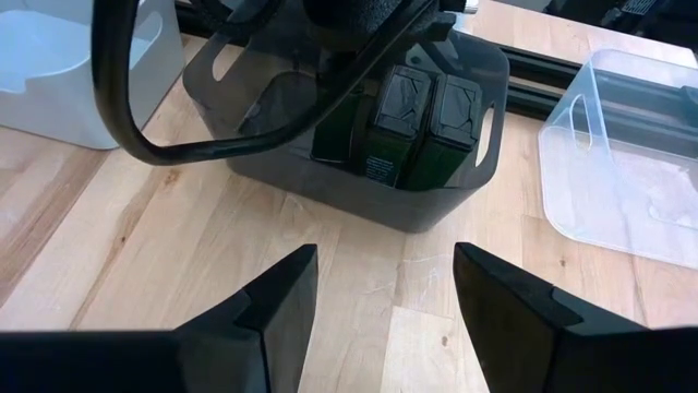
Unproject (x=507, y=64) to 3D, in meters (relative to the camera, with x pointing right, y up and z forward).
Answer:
(0.113, 0.096, 0.252)

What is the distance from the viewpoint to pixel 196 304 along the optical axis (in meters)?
0.225

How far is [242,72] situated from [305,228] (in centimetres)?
13.2

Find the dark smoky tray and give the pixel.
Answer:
(399, 205)

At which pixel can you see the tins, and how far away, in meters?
[401, 103], 0.213 meters

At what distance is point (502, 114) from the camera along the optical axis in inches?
8.93

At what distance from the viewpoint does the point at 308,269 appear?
90mm

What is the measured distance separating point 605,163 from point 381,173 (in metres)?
0.162

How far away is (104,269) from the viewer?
0.749 ft

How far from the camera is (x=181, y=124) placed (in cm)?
29.1

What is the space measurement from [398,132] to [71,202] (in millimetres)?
233

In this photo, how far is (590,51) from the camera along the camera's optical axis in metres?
0.407

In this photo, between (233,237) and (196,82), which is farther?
(233,237)

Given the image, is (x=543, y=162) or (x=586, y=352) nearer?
(x=586, y=352)

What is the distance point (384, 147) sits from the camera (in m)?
0.215

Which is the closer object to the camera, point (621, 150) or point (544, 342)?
point (544, 342)

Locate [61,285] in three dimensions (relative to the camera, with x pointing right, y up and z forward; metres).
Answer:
(-0.182, -0.055, 0.220)

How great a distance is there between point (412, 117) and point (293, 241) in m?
0.119

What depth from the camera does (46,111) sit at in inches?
9.13
